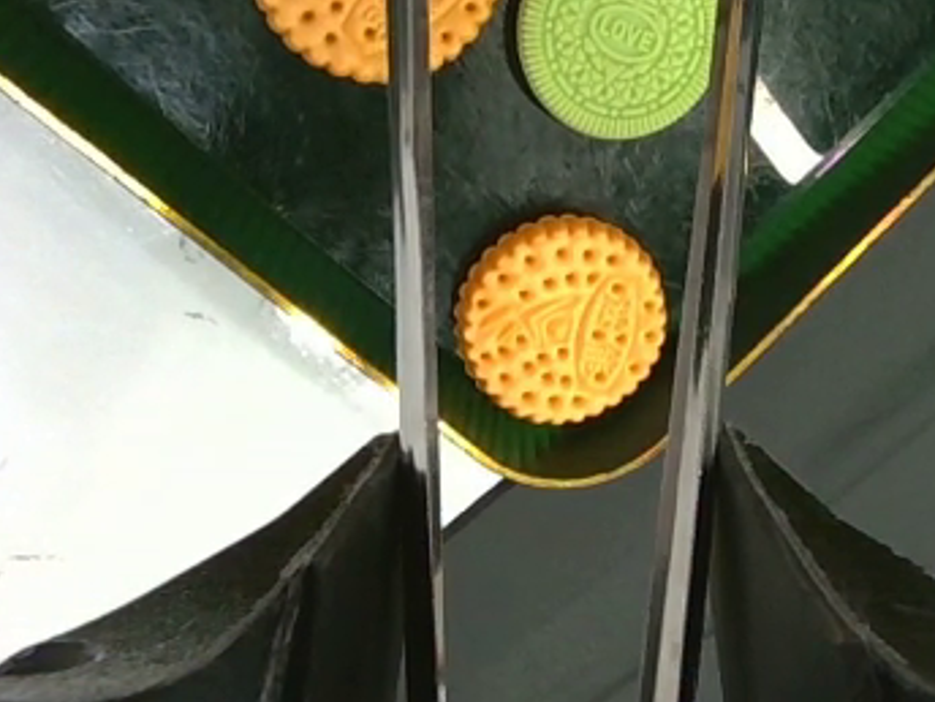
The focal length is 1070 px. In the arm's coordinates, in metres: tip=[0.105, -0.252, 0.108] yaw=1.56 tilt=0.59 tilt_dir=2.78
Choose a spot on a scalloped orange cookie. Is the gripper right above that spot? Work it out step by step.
Scalloped orange cookie: pixel (561, 308)
Going straight down, the gripper lands at: (468, 278)
Gap right in the picture: about 0.020 m
Gap up in the picture: about -0.008 m
Picture right, in the arm's axes = (cos(yaw), sin(yaw)) = (cos(1.56), sin(1.56)) = (0.011, 1.000)
Picture up, in the arm's axes = (-sin(yaw), cos(yaw)) = (-1.000, 0.011)
Move = gap right * picture right + gap up * picture up = 0.020 * (0.011, 1.000) + (-0.008) * (-1.000, 0.011) = (0.008, 0.020) m
Target = tip + move = (0.105, -0.252) + (0.008, 0.020) = (0.113, -0.232) m
Length of the move = sqrt(0.008^2 + 0.020^2) = 0.022 m
Lined up (within 0.02 m)? 0.022 >= 0.02, so no
